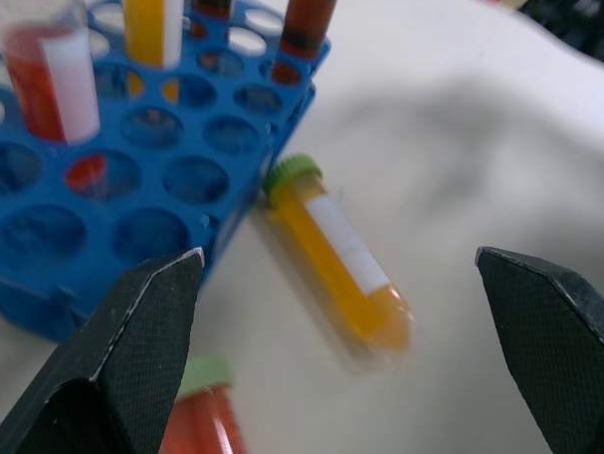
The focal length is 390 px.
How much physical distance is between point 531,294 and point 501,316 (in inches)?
0.58

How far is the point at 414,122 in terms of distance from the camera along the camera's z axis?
328 mm

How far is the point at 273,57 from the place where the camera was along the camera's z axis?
0.243 meters

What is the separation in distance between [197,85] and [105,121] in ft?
0.191

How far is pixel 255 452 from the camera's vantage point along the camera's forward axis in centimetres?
15.1

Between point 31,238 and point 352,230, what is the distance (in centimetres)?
14.4

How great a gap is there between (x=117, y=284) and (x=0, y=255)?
0.088m

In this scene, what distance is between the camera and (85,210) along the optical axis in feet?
0.484

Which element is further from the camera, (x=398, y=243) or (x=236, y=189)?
(x=398, y=243)

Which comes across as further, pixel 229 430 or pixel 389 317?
pixel 389 317

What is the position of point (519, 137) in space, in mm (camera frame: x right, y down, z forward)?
(208, -85, 366)

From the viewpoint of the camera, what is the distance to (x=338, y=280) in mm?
193

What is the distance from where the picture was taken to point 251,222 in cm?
22.0

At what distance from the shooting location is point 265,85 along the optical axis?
8.80 inches

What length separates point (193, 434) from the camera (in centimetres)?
13.6

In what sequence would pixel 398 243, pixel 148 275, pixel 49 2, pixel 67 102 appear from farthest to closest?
1. pixel 398 243
2. pixel 67 102
3. pixel 49 2
4. pixel 148 275

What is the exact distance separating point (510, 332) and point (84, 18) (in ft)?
0.548

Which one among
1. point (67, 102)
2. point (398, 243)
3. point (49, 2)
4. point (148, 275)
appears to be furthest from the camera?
point (398, 243)

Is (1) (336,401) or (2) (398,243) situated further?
(2) (398,243)

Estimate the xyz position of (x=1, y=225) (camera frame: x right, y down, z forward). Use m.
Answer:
(-0.106, -0.001, 0.136)

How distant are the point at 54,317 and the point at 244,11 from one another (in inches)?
8.73

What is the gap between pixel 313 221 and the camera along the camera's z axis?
206 millimetres

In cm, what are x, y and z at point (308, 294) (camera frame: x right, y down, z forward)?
(0.4, 3.5, 20.2)
